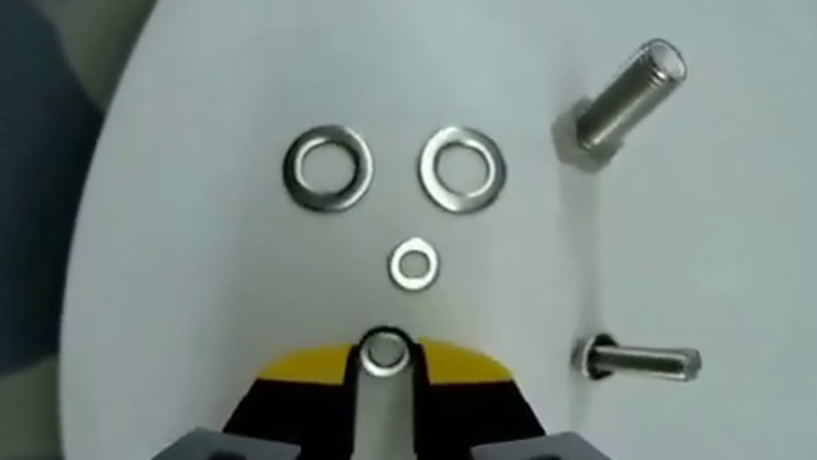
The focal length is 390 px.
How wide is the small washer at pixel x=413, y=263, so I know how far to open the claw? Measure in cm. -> Around 1.8 centimetres across.
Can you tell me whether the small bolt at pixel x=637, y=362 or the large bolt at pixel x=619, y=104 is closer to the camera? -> The small bolt is the nearer one.
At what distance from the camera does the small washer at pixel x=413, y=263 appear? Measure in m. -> 0.139 metres from the camera.
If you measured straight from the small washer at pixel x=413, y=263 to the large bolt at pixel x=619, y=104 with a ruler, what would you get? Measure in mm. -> About 96 millimetres.
